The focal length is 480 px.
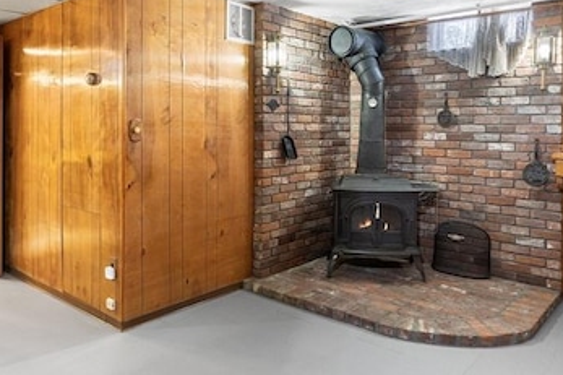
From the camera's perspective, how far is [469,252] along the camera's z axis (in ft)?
14.4

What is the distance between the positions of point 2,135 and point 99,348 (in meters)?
2.58

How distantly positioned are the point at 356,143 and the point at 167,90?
7.78 ft

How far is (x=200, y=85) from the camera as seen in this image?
12.4 feet

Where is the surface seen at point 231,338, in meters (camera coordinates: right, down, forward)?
(-0.34, 1.00, 3.34)

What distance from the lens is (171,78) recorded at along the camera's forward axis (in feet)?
11.7

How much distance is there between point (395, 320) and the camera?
3431 mm

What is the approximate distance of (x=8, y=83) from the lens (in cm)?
453

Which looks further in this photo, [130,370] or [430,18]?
[430,18]

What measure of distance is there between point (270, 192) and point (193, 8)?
1.70 meters

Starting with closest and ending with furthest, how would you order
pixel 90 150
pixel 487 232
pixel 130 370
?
pixel 130 370 < pixel 90 150 < pixel 487 232

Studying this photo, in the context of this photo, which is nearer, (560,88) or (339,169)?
(560,88)

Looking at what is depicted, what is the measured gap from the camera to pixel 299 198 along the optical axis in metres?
4.62

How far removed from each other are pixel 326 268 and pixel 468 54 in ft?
7.77

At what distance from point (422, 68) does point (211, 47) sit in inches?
83.7

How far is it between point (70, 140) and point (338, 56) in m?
2.55

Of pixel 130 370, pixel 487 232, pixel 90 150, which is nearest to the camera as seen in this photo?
pixel 130 370

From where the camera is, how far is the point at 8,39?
4508 mm

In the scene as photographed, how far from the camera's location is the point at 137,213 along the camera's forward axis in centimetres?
343

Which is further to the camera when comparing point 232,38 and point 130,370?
point 232,38

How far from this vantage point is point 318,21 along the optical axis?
4.61m

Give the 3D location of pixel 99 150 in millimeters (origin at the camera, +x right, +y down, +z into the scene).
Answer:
(-1334, -284, 3484)

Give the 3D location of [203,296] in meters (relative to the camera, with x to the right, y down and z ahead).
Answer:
(-0.64, 0.86, 4.00)
